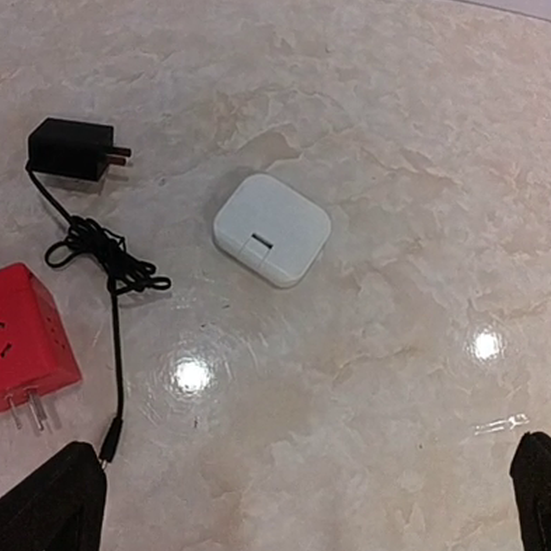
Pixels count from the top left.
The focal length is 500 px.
Q1. In a NumPy image array indexed as img[row, col] with row 0 at the top, is the row index of the red plug at x=0, y=332 smaller than that of the small white adapter at x=272, y=230?
A1. No

Q2. Leaving out the nearer of the small white adapter at x=272, y=230 and the red plug at x=0, y=332 to the camera, is the red plug at x=0, y=332 the one left?
A2. No

Q3. Imagine looking back at the camera from the far side of the scene. Would the red plug at x=0, y=332 be on your left or right compared to the small white adapter at x=272, y=230?
A3. Right

Q4. Seen from the wrist camera, should the robot steer its gripper left or right to approach the red plug at x=0, y=332?
A4. Left

